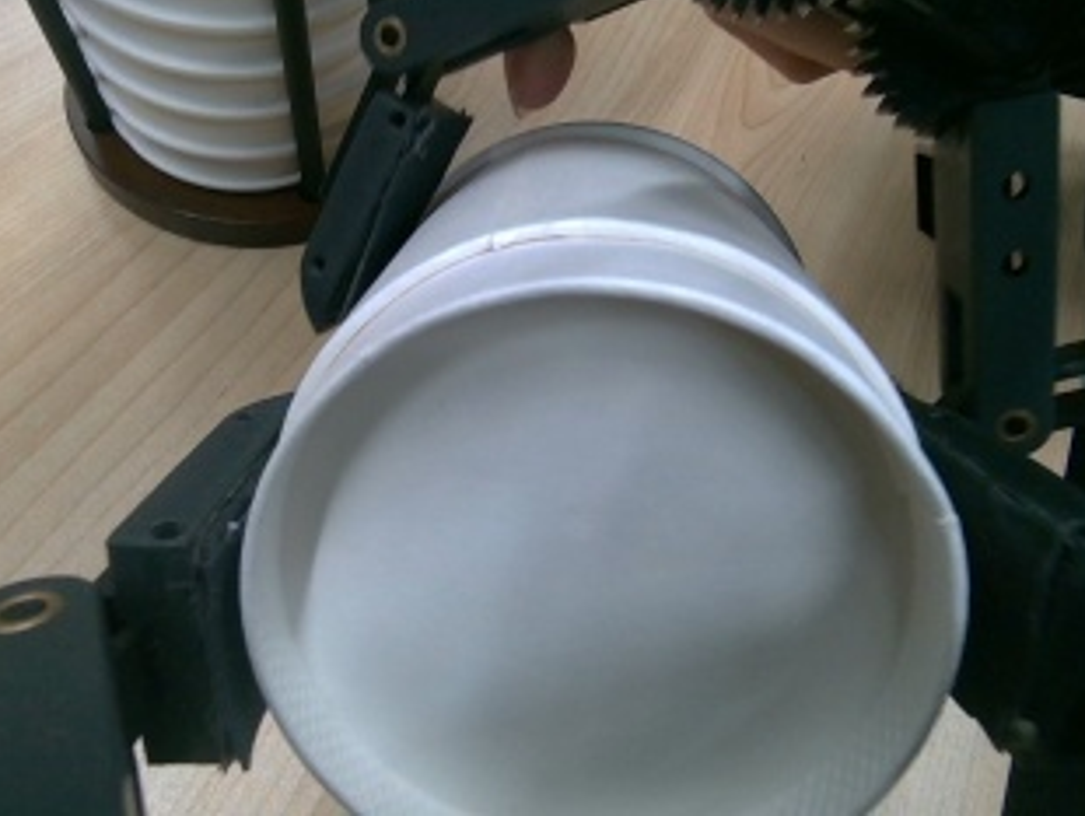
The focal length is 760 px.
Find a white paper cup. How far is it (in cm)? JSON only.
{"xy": [603, 590], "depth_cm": 6.8}
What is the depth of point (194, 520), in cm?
7.0
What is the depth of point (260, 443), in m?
0.083
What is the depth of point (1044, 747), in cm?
6.8
